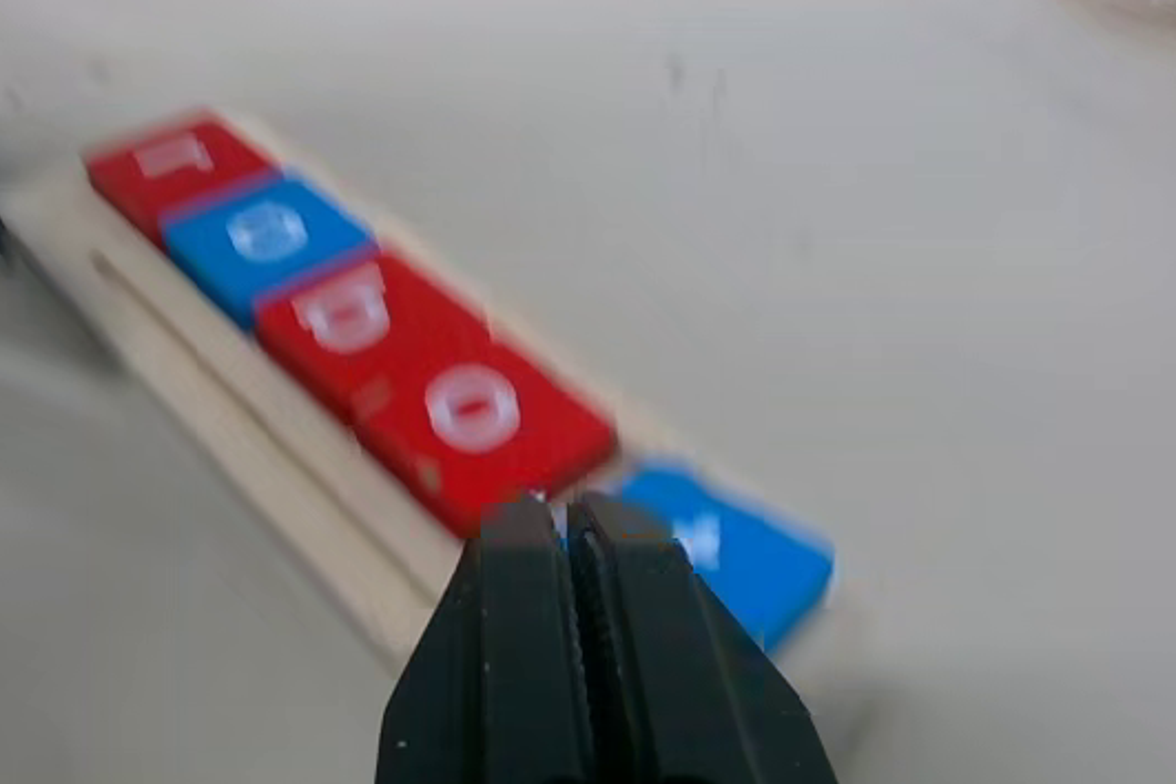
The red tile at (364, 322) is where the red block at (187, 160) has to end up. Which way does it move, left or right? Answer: right
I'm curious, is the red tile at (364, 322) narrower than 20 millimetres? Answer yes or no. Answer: no
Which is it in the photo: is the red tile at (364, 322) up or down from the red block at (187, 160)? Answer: down
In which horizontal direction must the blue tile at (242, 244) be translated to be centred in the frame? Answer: right
